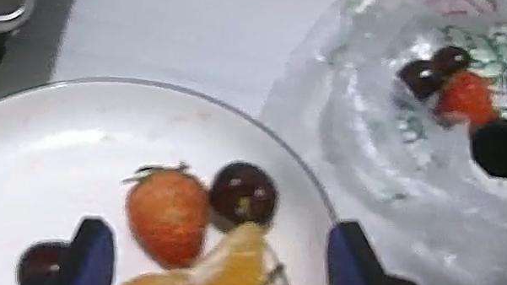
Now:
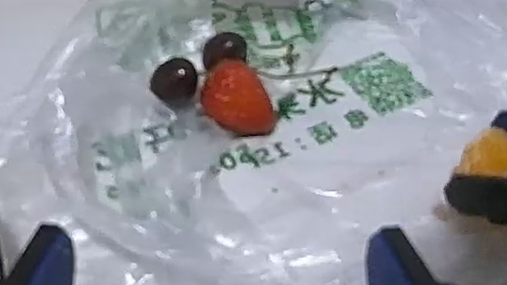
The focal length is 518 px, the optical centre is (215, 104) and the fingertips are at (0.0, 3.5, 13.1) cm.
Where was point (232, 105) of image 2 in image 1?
[471, 109]
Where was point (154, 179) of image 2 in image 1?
[412, 161]
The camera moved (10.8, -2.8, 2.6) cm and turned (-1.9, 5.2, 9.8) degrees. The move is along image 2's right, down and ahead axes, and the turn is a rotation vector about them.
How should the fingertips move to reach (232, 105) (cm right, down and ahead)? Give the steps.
Same point in image 1: (471, 109)
Lens distortion: too large to triangulate
Depth: about 24.6 cm
Right of the camera = (x - centre x) * depth / focal length = (232 - 215) * 24.6 / 518 = 0.8 cm
Down from the camera = (y - centre y) * depth / focal length = (105 - 104) * 24.6 / 518 = 0.0 cm
From the fingertips = (right, down, depth) - fingertips = (0.8, 0.0, 24.6) - (0.0, 3.5, 13.1) = (0.8, -3.5, 11.5) cm
Is that point where the fingertips would close? no
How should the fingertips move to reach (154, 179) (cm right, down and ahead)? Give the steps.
Same point in image 1: (412, 161)
Lens distortion: significant, but it mostly cancels in the depth
With the camera's turn undone = (412, 161) rotated by (1.9, -5.2, -9.8) degrees = (365, 113)
Shift in x = 365 - 154 = 211 px
Pixels from centre = 365 - 215 = 150 px
Depth = (focal length * move right - pixels from centre * move ahead) / shift = (518 * 10.8 - 150 * 2.6) / 211 = (5594.4 - 390) / 211 = 5204.4 / 211 = 24.7 cm
Right of the camera = (x - centre x) * depth / focal length = (154 - 215) * 24.7 / 518 = -2.9 cm
Down from the camera = (y - centre y) * depth / focal length = (179 - 104) * 24.7 / 518 = 3.6 cm
From the fingertips = (right, down, depth) - fingertips = (-2.9, 3.6, 24.7) - (0.0, 3.5, 13.1) = (-2.9, 0.1, 11.6) cm
Is that point where the fingertips would close? no
